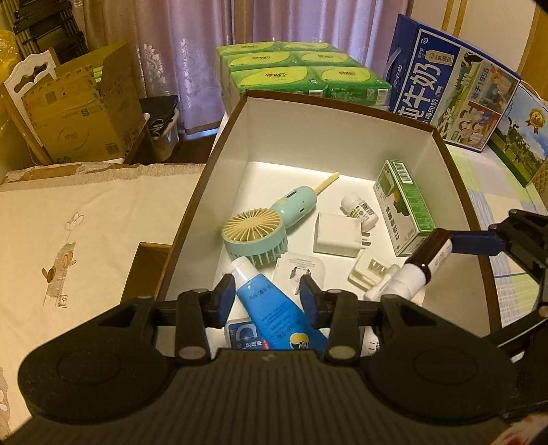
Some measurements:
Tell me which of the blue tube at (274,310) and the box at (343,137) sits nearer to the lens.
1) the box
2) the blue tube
2
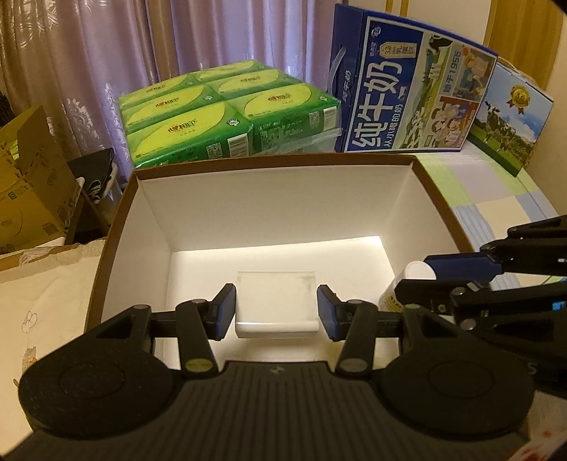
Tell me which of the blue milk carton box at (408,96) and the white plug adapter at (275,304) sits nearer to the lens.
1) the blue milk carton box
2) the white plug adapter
2
